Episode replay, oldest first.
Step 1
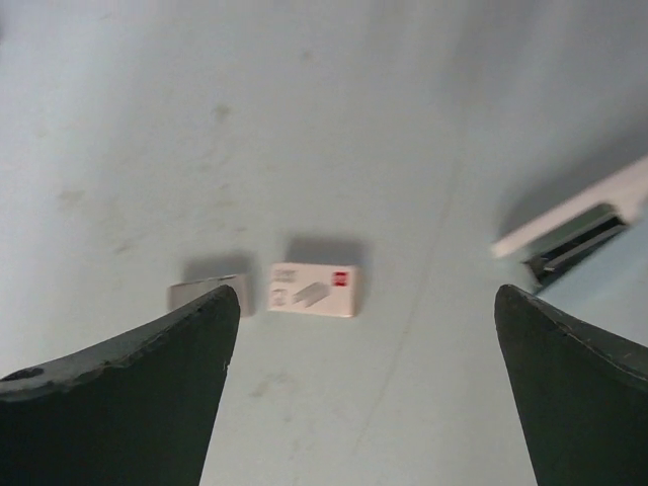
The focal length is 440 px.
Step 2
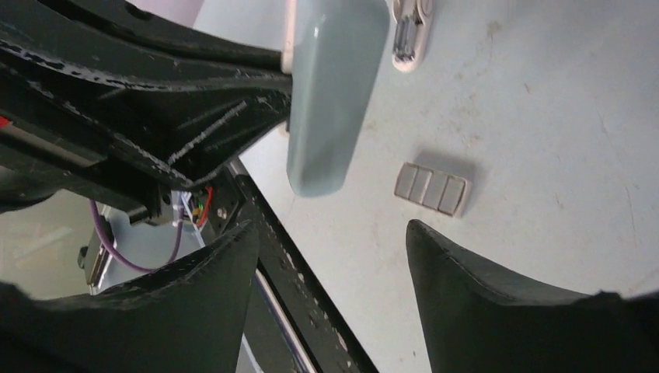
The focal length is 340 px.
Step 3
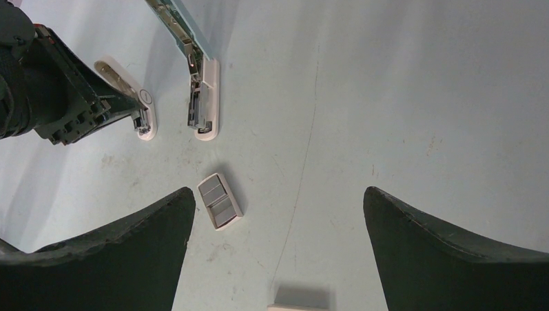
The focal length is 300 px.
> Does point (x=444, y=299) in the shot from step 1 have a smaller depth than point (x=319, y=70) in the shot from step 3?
yep
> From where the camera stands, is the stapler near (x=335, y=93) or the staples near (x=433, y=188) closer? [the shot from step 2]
stapler
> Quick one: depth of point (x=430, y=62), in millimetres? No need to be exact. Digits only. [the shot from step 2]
281
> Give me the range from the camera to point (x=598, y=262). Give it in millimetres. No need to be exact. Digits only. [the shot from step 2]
195
